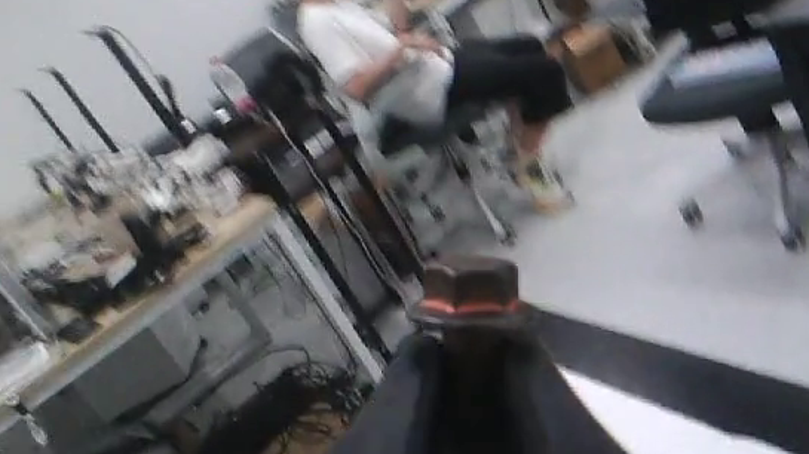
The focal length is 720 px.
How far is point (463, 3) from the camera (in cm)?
373.1
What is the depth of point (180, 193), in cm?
210.5
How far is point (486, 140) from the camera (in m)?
3.265
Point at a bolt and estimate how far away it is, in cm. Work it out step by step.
Position in the image: (468, 307)
Edge pixels: (423, 287), (517, 287)
Size in the image = 517 - 423 = 94 px
True size ~ 1.5 cm
Distance from the camera = focal length * true size / size in the image = 720 * 1.5 / 94 = 11.5 cm
